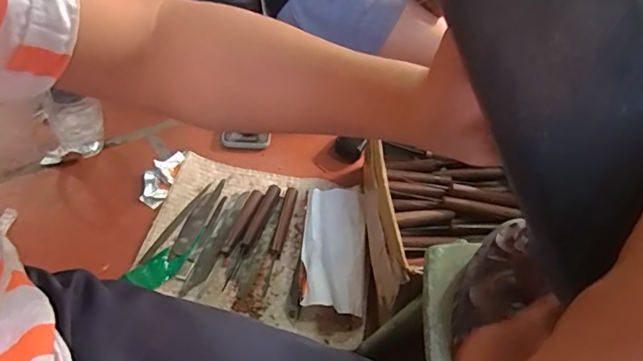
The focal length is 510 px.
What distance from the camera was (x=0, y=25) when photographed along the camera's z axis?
0.790 feet

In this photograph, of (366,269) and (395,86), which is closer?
(395,86)

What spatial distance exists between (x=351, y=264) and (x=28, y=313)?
1.404 feet

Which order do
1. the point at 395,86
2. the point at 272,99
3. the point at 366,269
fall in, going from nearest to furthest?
the point at 395,86 → the point at 272,99 → the point at 366,269

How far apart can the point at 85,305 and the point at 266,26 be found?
225 millimetres

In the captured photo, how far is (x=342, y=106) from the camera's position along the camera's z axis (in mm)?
264

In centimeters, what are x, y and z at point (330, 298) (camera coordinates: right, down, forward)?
(1.1, 14.3, 62.3)

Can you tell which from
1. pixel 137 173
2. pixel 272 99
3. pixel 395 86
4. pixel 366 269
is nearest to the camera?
pixel 395 86

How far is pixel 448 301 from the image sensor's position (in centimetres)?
36.1

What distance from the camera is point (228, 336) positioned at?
1.247ft

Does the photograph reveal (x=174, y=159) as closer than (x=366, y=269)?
No

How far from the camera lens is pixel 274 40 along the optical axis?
0.953 feet

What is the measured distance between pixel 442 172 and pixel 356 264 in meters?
0.207

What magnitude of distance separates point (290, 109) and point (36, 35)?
0.133 meters

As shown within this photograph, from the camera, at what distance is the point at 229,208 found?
74.1 cm

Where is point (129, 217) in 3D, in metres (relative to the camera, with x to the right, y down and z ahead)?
(-0.269, 0.051, 0.721)

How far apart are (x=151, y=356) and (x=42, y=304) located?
8.1cm

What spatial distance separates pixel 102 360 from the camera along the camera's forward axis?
330mm

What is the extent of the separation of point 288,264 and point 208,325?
1.009 ft

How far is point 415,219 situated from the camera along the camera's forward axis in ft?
2.262

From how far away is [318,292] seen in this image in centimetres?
62.6

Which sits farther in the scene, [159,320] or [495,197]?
[495,197]

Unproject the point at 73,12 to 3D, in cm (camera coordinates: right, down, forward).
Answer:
(-12.9, -8.7, 26.7)
